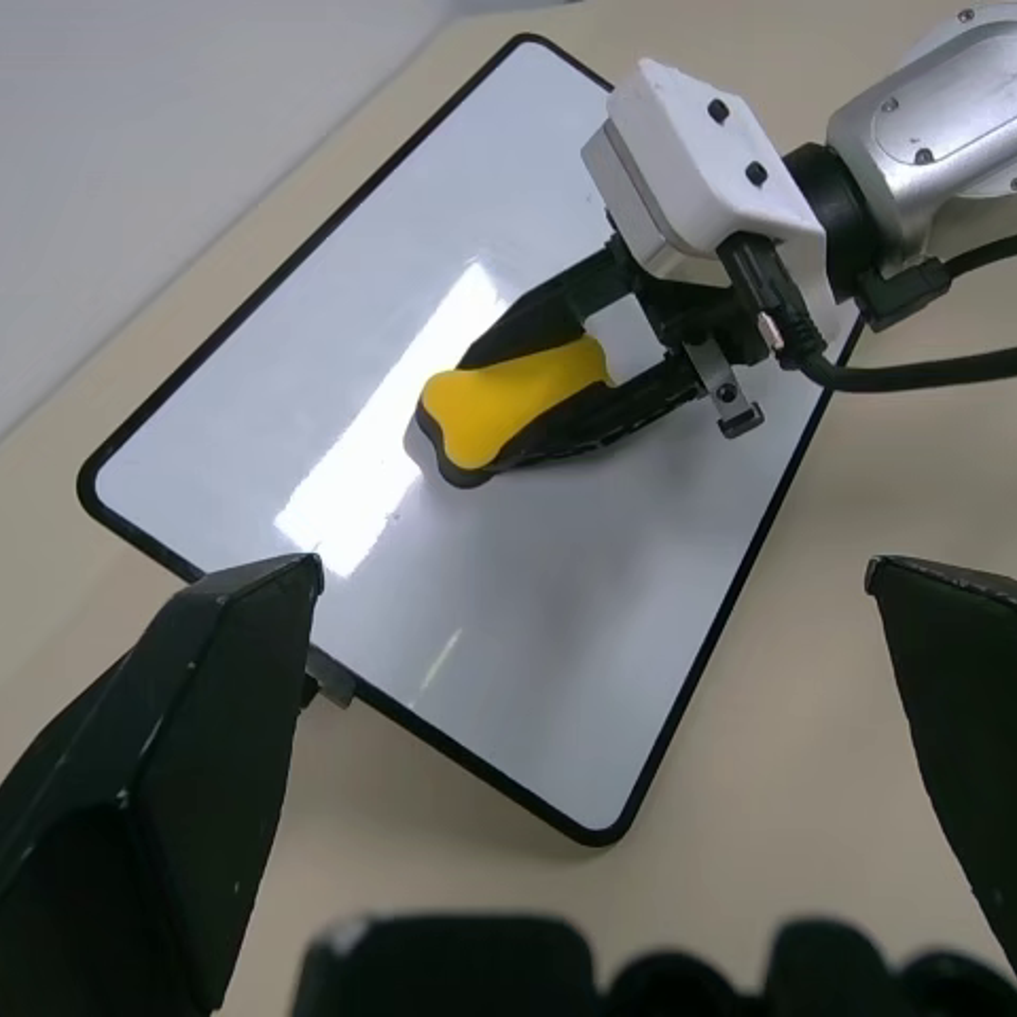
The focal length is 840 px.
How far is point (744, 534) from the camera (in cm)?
29.8
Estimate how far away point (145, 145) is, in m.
0.41
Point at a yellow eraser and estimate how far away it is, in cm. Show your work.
Position in the image: (503, 405)
Edges: (441, 430), (601, 346)
Size in pixels = sqrt((601 - 441)^2 + (430 - 346)^2) = 181 px
Actual size ≈ 5.4 cm
Depth = focal length * actual size / size in pixels = 840 * 5.4 / 181 = 25.1 cm
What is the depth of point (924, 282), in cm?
22.9
